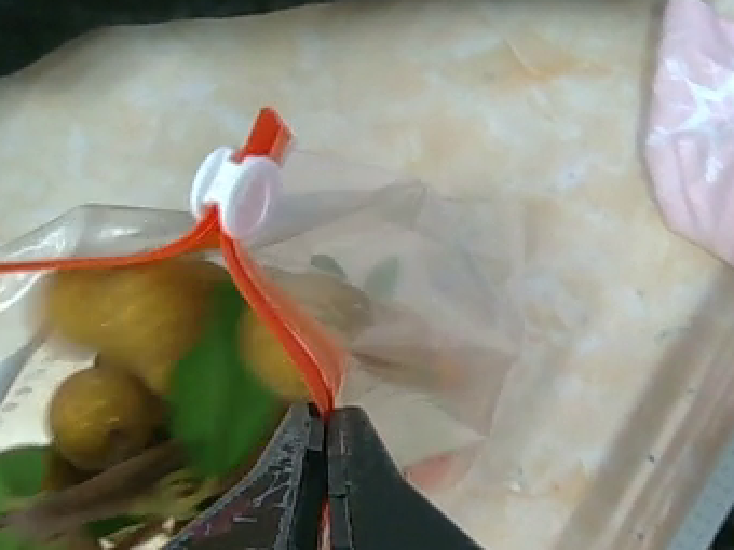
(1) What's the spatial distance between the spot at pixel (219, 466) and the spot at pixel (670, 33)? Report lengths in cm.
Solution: Straight line: 31.6 centimetres.
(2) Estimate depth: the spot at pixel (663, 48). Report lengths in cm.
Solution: Close to 40.0 centimetres.
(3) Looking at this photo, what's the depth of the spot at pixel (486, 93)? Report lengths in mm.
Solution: Depth: 429 millimetres.
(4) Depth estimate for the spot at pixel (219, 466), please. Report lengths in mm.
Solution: It's 187 millimetres away.
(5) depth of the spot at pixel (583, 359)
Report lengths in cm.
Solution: I'd estimate 39.6 centimetres.
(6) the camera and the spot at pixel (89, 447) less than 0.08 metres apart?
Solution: no
